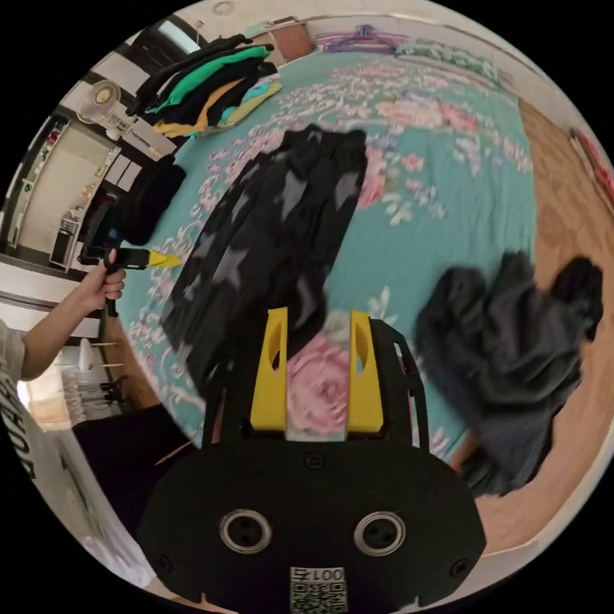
Farther one, point column 379, row 176 or point column 358, row 395?
Point column 379, row 176.

Of point column 280, row 238 and point column 399, row 225, is the latter farther from the camera? (Y/N)
N.

How much distance separates the camera from point column 267, row 157? No need to be exact.
336mm.

